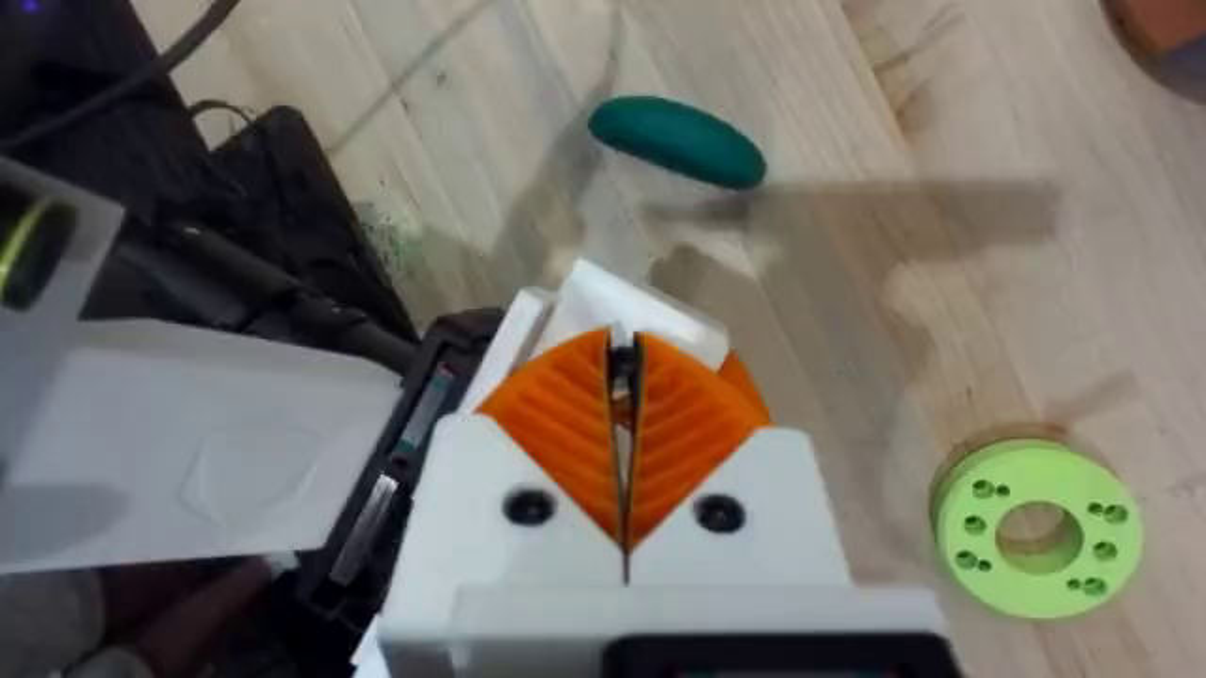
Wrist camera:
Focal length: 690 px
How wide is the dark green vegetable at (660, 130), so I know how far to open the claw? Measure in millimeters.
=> 31 mm or so.
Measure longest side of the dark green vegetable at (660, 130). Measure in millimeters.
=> 88 mm end to end.
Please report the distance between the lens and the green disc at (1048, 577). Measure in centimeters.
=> Estimated at 33.3 cm.
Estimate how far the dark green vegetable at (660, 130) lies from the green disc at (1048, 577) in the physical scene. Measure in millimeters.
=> roughly 286 mm
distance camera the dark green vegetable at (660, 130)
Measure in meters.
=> Depth: 0.330 m.
